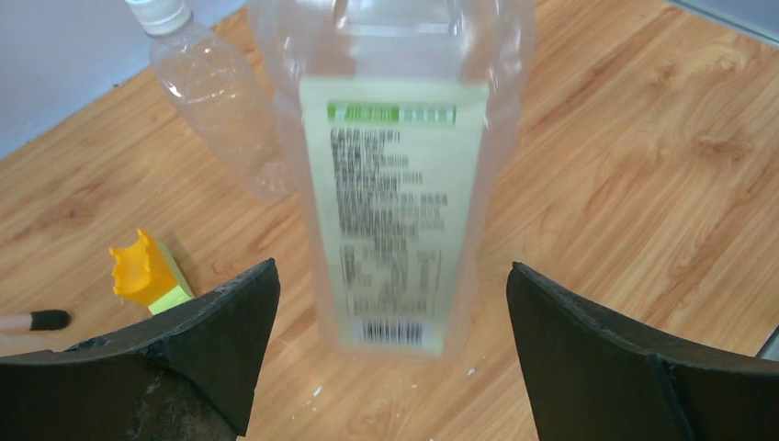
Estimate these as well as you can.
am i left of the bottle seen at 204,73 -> No
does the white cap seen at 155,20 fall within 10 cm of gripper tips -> No
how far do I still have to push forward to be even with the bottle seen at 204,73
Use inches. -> 6.7
